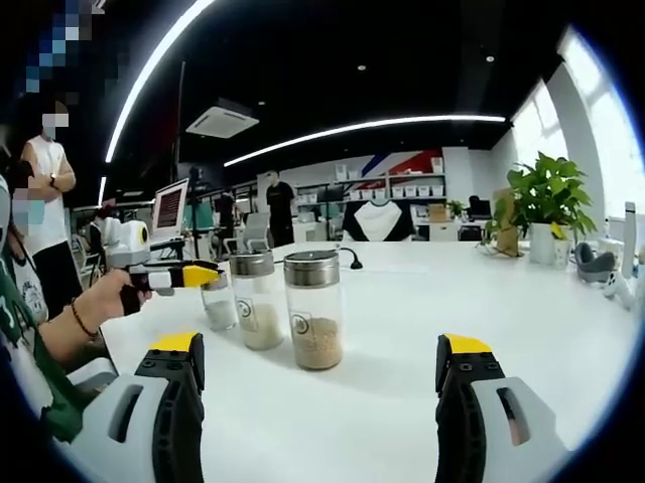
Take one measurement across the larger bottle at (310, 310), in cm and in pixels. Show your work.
True size ≈ 5.2 cm
Endpoints: (289, 311), (341, 309)
Apparent size = √((341 - 289)² + (311 - 309)²) = 52 px
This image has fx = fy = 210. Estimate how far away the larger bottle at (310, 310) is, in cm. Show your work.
Distance = focal length × true size / apparent size = 210 × 5.2 / 52 = 21.0 cm
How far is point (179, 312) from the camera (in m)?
0.334
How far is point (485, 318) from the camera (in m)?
0.238
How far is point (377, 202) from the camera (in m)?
1.416
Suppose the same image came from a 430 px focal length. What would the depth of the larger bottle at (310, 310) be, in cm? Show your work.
Distance = focal length × true size / apparent size = 430 × 5.2 / 52 = 43.0 cm
